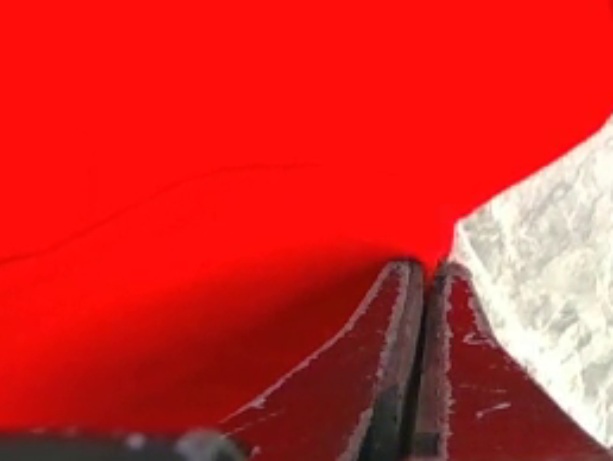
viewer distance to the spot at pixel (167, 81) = 0.260 metres.
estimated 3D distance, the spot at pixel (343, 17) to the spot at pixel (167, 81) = 0.061 metres.
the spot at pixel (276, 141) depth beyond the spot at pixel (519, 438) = 0.198 metres.
